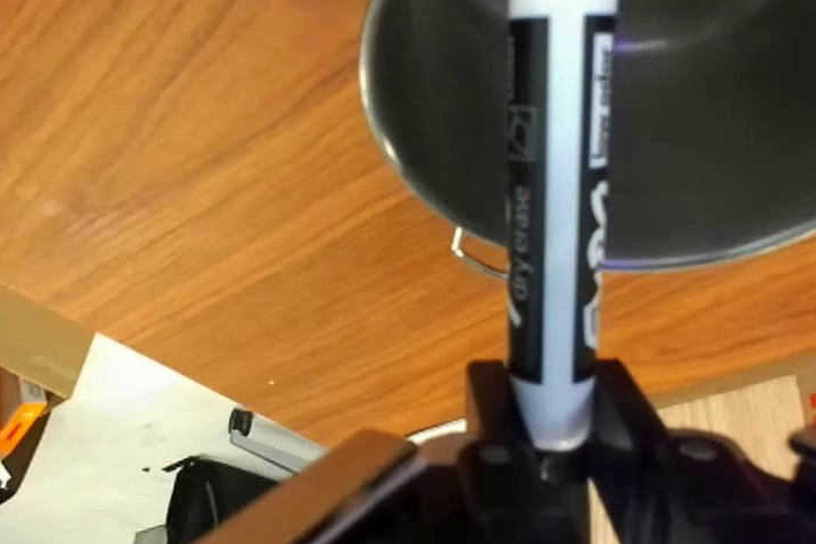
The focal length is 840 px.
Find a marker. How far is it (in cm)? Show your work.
Position in the image: (562, 182)
Edges: (510, 182), (607, 182)
Size in pixels = 607 − 510 = 97 px
True size ≈ 1.6 cm
Distance from the camera = focal length × true size ÷ size in pixels = 840 × 1.6 ÷ 97 = 13.9 cm
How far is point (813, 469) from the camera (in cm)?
12.2
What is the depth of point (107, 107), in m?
0.257
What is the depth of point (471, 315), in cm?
32.4
